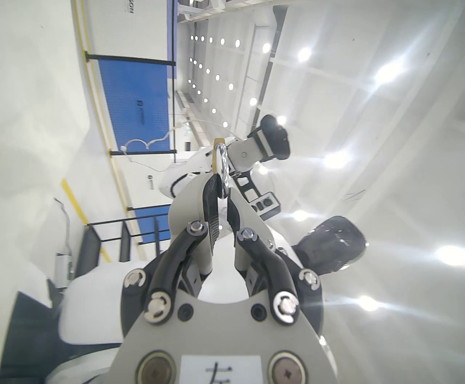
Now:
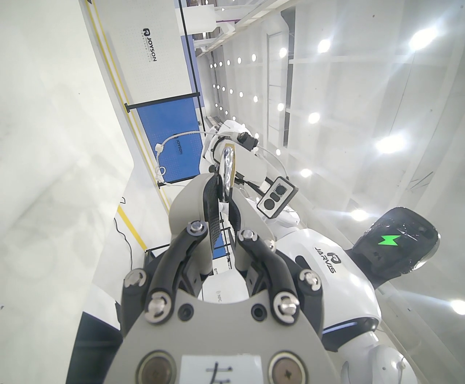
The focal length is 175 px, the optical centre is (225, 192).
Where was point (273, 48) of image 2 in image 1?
[257, 40]
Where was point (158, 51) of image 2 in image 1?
[138, 3]
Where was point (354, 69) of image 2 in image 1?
[324, 84]
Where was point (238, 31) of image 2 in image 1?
[227, 11]
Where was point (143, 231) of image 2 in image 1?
[86, 203]
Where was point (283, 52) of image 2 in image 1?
[266, 47]
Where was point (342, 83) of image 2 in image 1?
[311, 95]
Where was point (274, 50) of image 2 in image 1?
[259, 42]
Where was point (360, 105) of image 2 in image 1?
[322, 119]
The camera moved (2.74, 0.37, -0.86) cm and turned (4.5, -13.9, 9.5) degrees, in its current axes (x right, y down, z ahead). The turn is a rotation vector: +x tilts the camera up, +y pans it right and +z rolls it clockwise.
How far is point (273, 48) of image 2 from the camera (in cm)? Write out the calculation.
In image 1: (257, 40)
Lens distortion: too large to triangulate
Depth by eye ≈ 932.9 cm
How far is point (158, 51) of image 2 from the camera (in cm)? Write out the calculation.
In image 1: (138, 3)
Lens distortion: too large to triangulate
Depth by eye ≈ 239.1 cm
